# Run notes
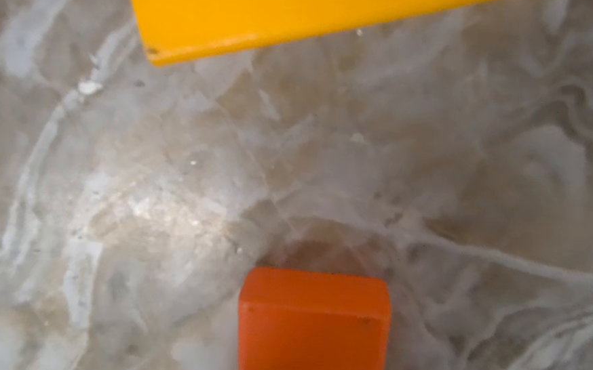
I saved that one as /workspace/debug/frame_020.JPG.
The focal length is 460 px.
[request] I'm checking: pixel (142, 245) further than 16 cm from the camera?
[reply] No
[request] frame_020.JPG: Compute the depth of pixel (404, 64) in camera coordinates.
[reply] Around 8.4 cm.
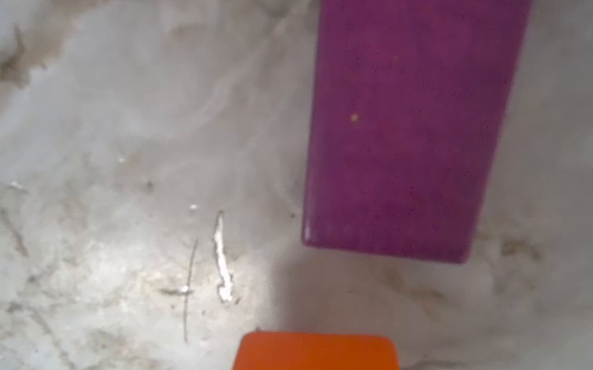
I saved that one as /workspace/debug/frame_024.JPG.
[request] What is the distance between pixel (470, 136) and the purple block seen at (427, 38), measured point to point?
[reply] Somewhere around 1.5 cm.
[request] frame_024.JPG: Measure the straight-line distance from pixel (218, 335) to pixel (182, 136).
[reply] 4.3 cm
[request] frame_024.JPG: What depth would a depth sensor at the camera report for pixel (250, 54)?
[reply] It's 8.2 cm away.
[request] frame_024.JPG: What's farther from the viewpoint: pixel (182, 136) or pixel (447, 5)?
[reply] Pixel (182, 136) is the farther one.
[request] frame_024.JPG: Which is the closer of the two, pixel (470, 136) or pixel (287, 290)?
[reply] It's pixel (470, 136).
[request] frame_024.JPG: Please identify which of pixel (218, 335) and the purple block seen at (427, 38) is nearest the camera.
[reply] The purple block seen at (427, 38) is closest.
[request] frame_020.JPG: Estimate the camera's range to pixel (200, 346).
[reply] 10.7 cm or so.
